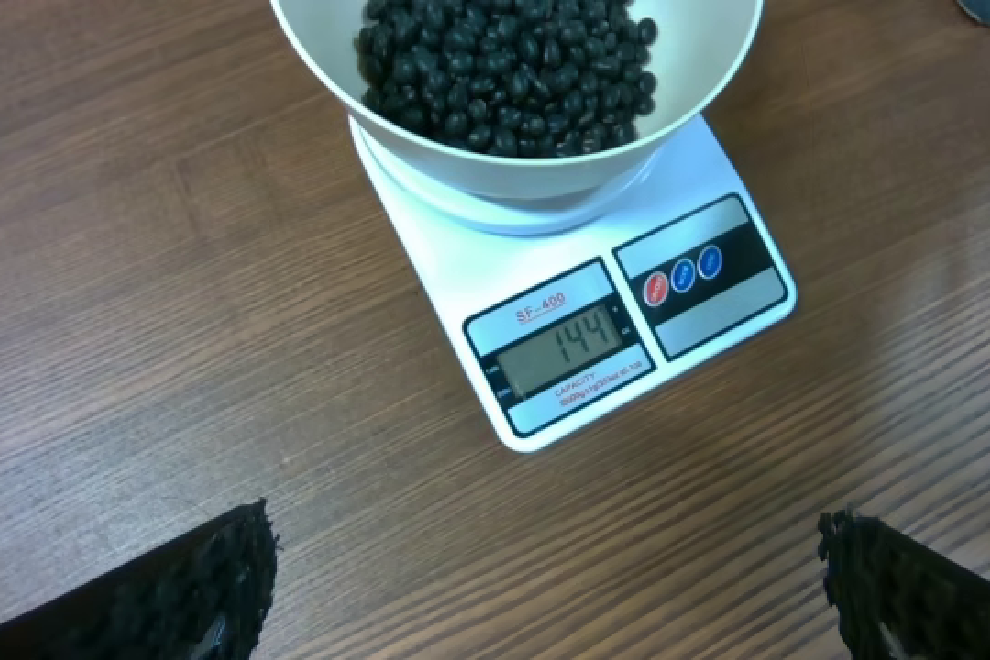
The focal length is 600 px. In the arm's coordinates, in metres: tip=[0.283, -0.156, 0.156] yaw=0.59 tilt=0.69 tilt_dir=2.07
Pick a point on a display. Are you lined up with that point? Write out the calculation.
Display: pixel (582, 340)
Spot straight below the gripper: (530, 499)
Error right in the picture ≈ 0.020 m
Error up in the picture ≈ 0.066 m
Picture right, in the arm's axes = (cos(yaw), sin(yaw)) = (cos(0.59), sin(0.59)) = (0.831, 0.556)
Picture up, in the arm's axes = (-sin(yaw), cos(yaw)) = (-0.556, 0.831)
Move = error right × picture right + error up × picture up = 0.020 × (0.831, 0.556) + 0.066 × (-0.556, 0.831) = (-0.020, 0.066) m
New position = tip + move = (0.283, -0.156) + (-0.020, 0.066) = (0.263, -0.090) m
Distance to move = √((-0.020)² + 0.066²) = 0.069 m
Lined up (within 0.02 m)? 0.069 ≥ 0.02, so no
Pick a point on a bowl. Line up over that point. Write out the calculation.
Bowl: pixel (706, 28)
Spot straight below the gripper: (530, 499)
Error right in the picture ≈ 0.061 m
Error up in the picture ≈ 0.179 m
Picture right, in the arm's axes = (cos(yaw), sin(yaw)) = (cos(0.59), sin(0.59)) = (0.831, 0.556)
Picture up, in the arm's axes = (-sin(yaw), cos(yaw)) = (-0.556, 0.831)
Move = error right × picture right + error up × picture up = 0.061 × (0.831, 0.556) + 0.179 × (-0.556, 0.831) = (-0.049, 0.183) m
New position = tip + move = (0.283, -0.156) + (-0.049, 0.183) = (0.234, 0.027) m
Distance to move = √((-0.049)² + 0.183²) = 0.189 m
Lined up to begin with (within 0.02 m)? 0.189 ≥ 0.02, so no
